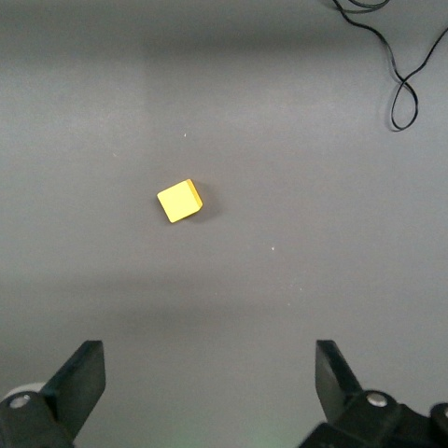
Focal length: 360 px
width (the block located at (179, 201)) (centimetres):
5.9
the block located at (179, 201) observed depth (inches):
21.8
